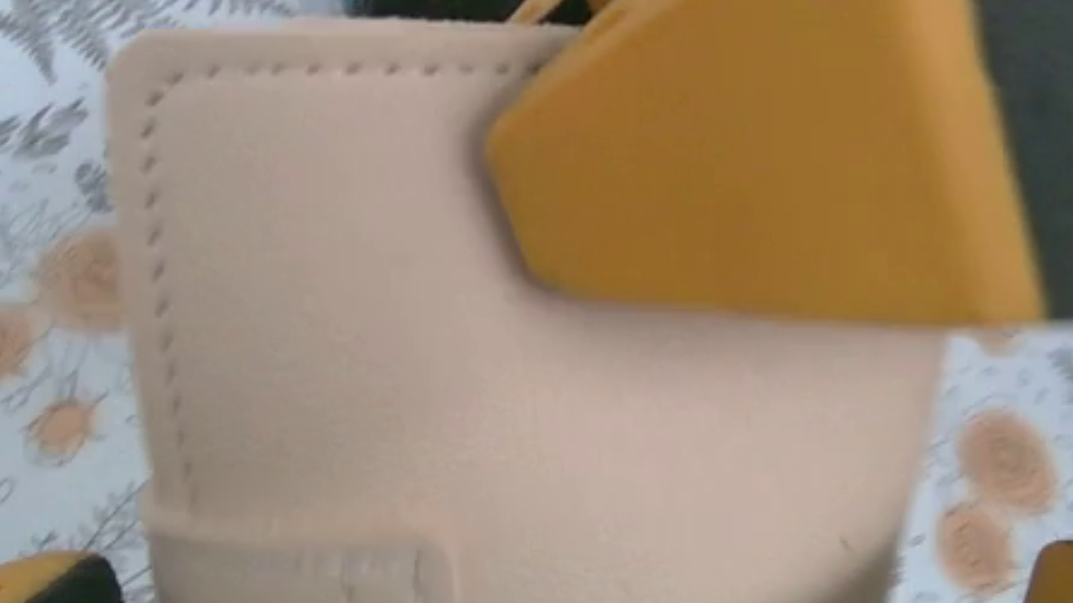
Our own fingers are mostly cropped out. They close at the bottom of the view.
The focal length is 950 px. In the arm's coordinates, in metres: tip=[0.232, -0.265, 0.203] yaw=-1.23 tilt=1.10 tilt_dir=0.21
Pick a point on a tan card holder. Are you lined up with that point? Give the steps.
Tan card holder: at (507, 548)
Where the gripper would land if lowered straight down: (568, 595)
Error right in the picture ≈ -0.009 m
Error up in the picture ≈ 0.000 m
Picture right, in the arm's axes = (cos(yaw), sin(yaw)) = (cos(-1.23), sin(-1.23)) = (0.334, -0.942)
Picture up, in the arm's axes = (-sin(yaw), cos(yaw)) = (0.942, 0.334)
Move = error right * picture right + error up * picture up = -0.009 * (0.334, -0.942) + 0.000 * (0.942, 0.334) = (-0.003, 0.008) m
New position = tip + move = (0.232, -0.265) + (-0.003, 0.008) = (0.229, -0.257) m
Length of the move = sqrt((-0.003)^2 + 0.008^2) = 0.009 m
Lined up (within 0.02 m)? 0.009 < 0.02, so yes
